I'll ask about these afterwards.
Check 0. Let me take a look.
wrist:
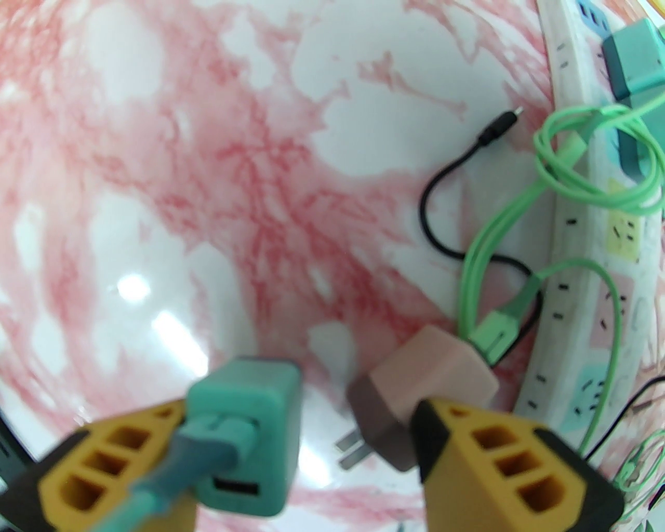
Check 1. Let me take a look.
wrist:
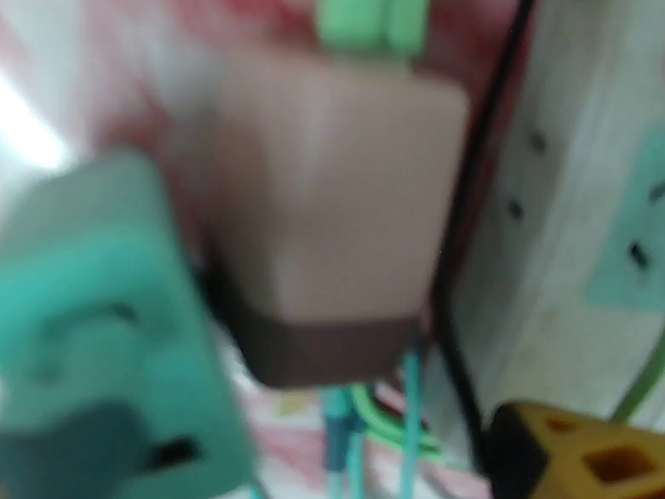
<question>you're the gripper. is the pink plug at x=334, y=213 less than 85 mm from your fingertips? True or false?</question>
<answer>true</answer>
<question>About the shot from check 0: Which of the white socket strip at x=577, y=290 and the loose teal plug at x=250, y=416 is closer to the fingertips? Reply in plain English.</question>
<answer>closer: the loose teal plug</answer>
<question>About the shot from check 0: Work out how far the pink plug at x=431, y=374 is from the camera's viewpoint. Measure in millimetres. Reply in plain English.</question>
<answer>I'd estimate 97 mm.</answer>
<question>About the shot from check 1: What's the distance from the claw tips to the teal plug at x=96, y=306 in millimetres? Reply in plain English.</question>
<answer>54 mm, roughly.</answer>
